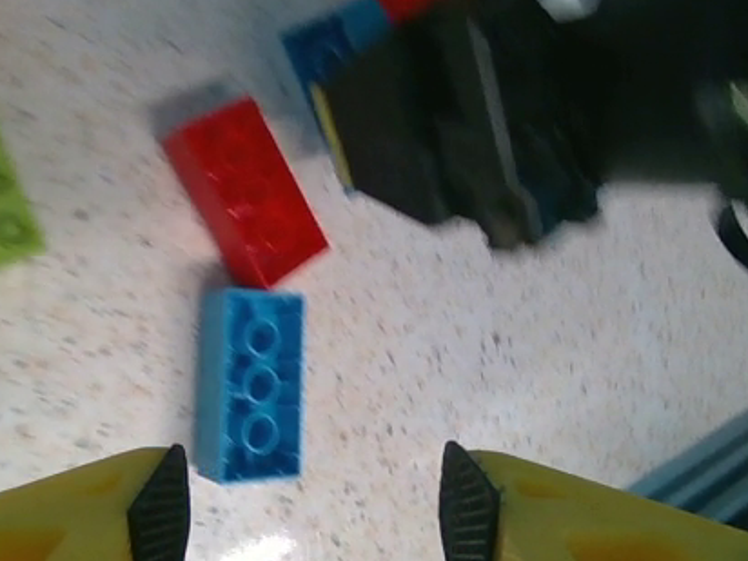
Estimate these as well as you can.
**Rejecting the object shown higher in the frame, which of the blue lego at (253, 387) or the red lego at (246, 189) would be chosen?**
the blue lego

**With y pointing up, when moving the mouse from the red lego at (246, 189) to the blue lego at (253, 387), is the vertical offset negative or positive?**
negative

